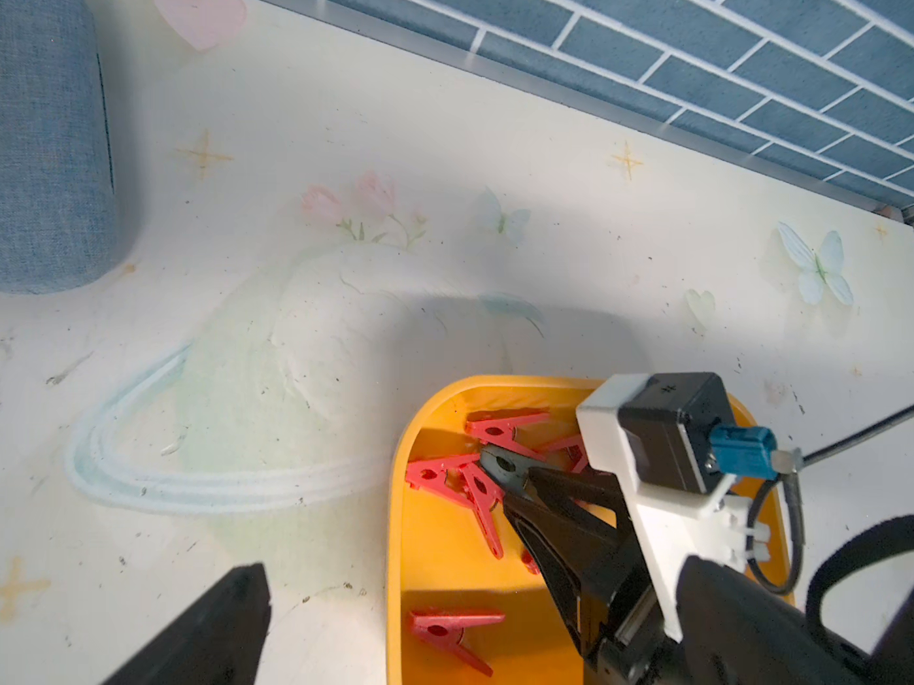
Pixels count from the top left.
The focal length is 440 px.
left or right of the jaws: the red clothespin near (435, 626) left
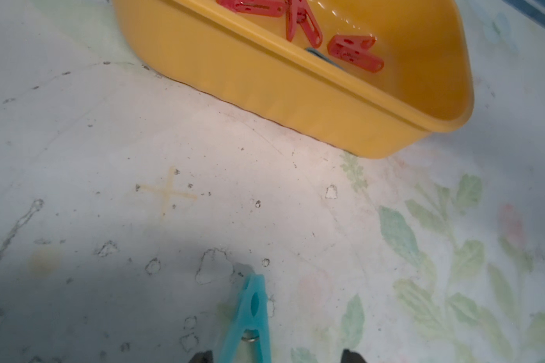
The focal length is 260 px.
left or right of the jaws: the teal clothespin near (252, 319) left
